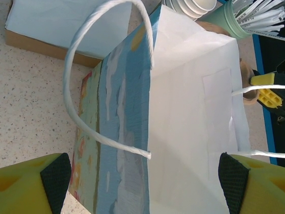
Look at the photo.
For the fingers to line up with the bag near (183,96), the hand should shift 0.057 meters to the right.
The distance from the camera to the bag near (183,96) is 0.297 meters.
